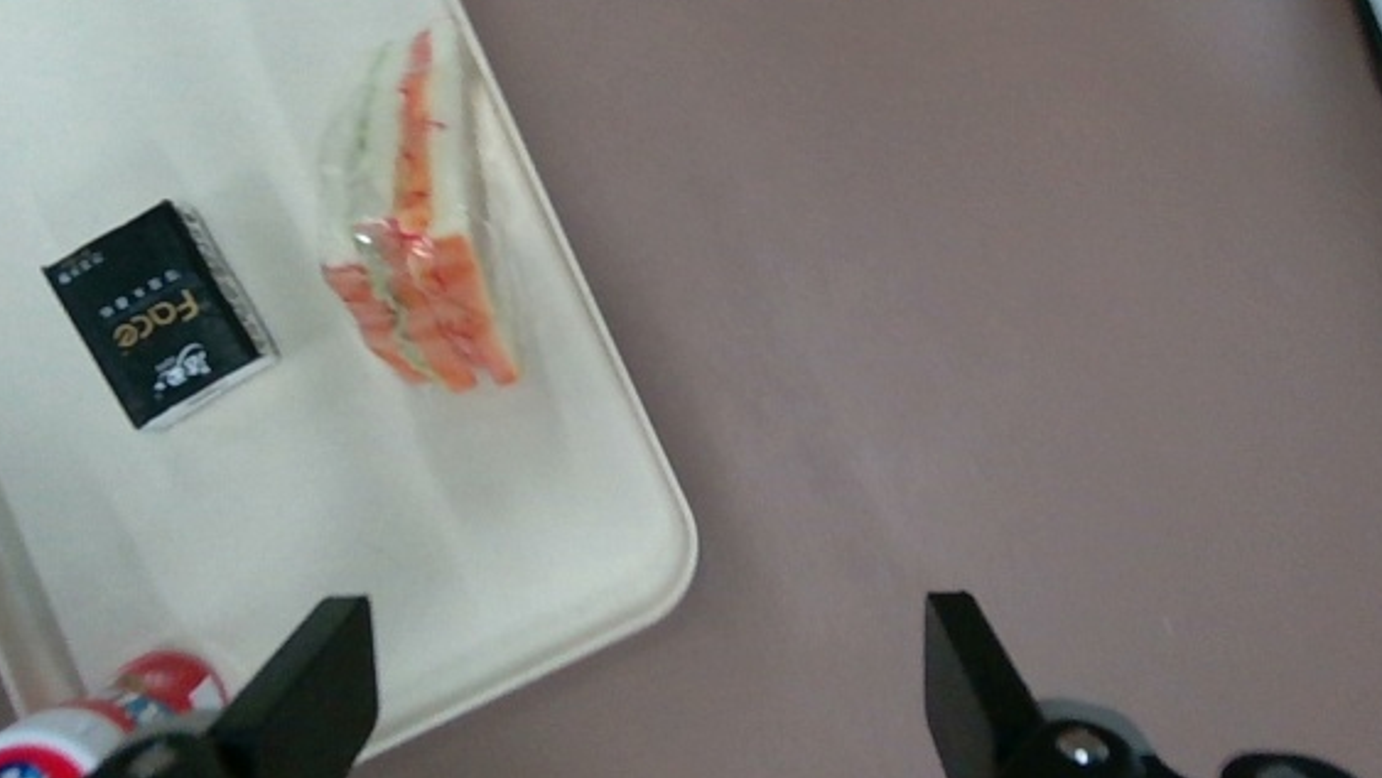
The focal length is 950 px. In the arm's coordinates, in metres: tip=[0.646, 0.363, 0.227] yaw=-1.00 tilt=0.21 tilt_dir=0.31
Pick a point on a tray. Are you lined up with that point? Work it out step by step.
Tray: at (143, 60)
Where the gripper would land: (667, 453)
Offset right in the image ~ -0.216 m
Offset up in the image ~ 0.166 m
Image right, in the arm's axes = (cos(yaw), sin(yaw)) = (cos(-1.00), sin(-1.00)) = (0.540, -0.841)
Image up, in the arm's axes = (-sin(yaw), cos(yaw)) = (0.841, 0.540)
Move = offset right * image right + offset up * image up = -0.216 * (0.540, -0.841) + 0.166 * (0.841, 0.540) = (0.023, 0.271) m
Target = tip + move = (0.646, 0.363) + (0.023, 0.271) = (0.669, 0.634) m
Distance to move = sqrt(0.023**2 + 0.271**2) = 0.272 m
Lined up (within 0.02 m)? 0.272 >= 0.02, so no
